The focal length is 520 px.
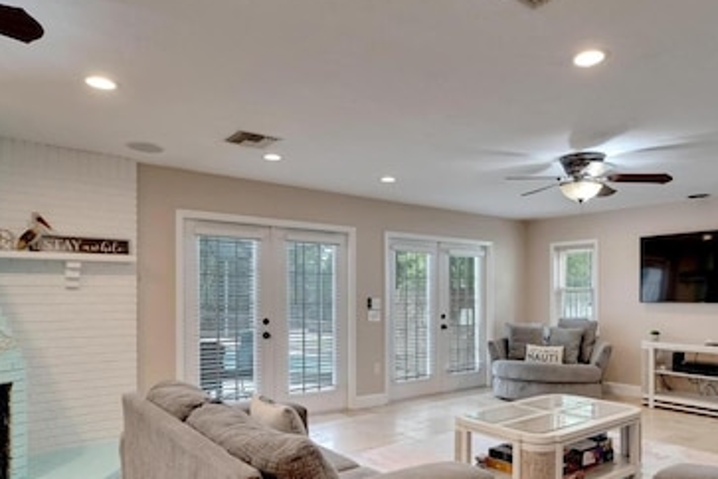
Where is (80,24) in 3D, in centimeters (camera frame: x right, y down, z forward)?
(-112, -85, 236)

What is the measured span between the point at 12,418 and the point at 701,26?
4.29 metres

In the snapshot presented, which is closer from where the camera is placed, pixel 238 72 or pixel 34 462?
pixel 238 72

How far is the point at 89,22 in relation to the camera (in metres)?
2.34

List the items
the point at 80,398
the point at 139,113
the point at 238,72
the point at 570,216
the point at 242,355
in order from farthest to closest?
the point at 570,216 > the point at 242,355 > the point at 80,398 > the point at 139,113 > the point at 238,72

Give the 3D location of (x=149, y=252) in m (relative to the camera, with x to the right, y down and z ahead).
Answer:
(-1.76, 0.15, 4.65)

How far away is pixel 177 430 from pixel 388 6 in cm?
176

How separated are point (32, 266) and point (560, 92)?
3.82 meters

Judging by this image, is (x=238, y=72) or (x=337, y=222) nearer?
(x=238, y=72)

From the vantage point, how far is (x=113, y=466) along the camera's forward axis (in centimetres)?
366

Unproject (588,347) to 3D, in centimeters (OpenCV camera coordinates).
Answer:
(283, 134, 605)

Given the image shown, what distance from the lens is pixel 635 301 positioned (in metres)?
6.19

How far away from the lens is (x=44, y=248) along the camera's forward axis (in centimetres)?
408

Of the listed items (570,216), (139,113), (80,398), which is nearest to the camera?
(139,113)

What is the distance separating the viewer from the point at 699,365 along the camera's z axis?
5339 millimetres

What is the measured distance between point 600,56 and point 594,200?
162 inches

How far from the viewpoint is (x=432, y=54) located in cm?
248

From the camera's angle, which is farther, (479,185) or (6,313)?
(479,185)

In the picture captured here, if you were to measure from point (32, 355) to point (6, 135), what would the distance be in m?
1.58

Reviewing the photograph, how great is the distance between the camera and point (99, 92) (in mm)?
3105

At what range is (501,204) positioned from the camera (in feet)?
20.8

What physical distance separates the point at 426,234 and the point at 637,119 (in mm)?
3470

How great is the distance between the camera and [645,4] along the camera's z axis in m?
2.00
